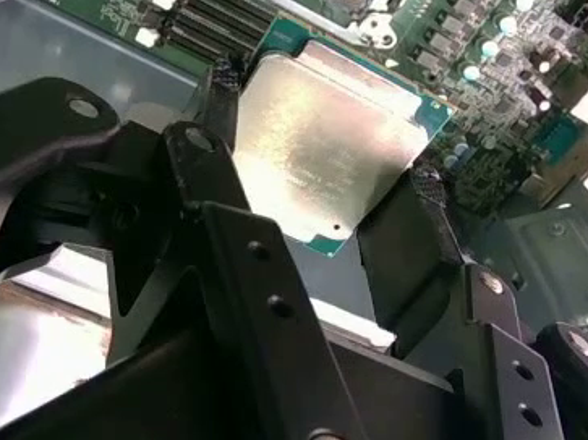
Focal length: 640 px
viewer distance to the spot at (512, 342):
10.3 cm.
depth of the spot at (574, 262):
28.9 cm.
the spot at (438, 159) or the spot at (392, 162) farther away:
The spot at (438, 159).
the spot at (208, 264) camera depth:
8.5 cm.
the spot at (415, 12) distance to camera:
31.1 cm.
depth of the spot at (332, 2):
30.4 cm.
